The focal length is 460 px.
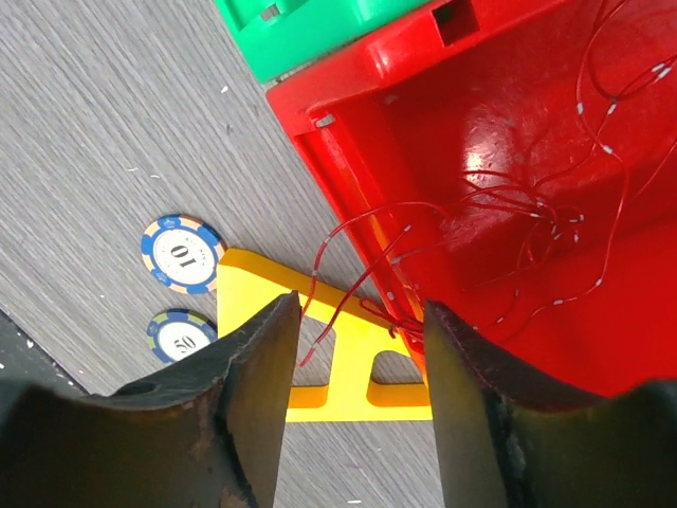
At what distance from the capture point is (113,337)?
246 millimetres

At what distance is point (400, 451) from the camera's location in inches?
10.23

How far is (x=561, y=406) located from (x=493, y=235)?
5.02 inches

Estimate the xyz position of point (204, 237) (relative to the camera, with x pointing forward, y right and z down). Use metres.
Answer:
(0.205, -0.058, -0.007)

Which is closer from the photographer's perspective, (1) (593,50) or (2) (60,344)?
(1) (593,50)

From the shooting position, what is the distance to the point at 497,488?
6.4 cm

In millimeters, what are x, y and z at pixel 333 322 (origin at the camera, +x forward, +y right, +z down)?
(198, -2, 29)

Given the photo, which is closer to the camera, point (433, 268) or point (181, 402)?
point (181, 402)

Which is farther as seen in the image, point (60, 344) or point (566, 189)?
point (60, 344)

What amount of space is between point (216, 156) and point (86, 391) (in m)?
0.173

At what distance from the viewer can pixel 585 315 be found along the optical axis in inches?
5.93

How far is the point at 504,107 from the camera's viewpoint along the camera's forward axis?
0.522ft

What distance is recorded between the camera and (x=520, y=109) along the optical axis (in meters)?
0.159

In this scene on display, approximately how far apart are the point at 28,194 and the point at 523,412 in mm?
228

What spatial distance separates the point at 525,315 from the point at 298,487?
7.84 inches

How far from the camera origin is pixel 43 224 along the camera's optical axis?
0.217 meters

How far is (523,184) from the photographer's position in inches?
6.77

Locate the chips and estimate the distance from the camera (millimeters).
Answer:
[182, 254], 210 millimeters
